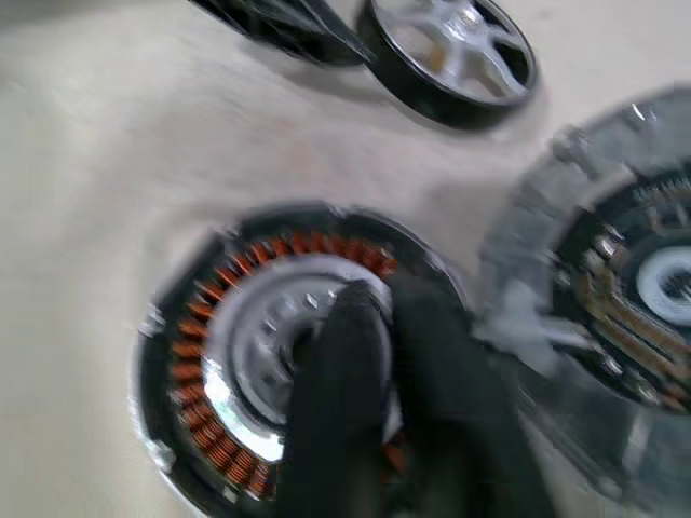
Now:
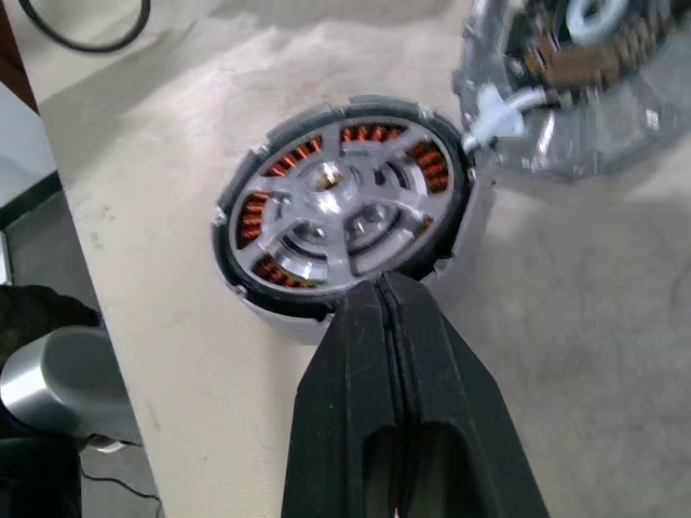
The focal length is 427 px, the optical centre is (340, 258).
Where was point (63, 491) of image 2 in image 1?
out of view
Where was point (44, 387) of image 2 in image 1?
out of view
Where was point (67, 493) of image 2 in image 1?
out of view
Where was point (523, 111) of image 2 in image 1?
[555, 345]
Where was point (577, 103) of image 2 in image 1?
[616, 363]
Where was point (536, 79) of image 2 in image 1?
[584, 316]
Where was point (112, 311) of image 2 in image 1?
out of view
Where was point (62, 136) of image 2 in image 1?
out of view
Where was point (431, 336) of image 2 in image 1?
on the gripper
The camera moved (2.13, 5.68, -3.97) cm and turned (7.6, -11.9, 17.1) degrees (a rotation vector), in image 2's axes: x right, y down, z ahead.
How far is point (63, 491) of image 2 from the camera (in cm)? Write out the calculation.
Match in image 1: out of view, so can't triangulate
Estimated depth ≈ 29.7 cm
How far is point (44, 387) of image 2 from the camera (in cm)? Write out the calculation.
Match in image 1: out of view, so can't triangulate
Estimated depth ≈ 30.9 cm
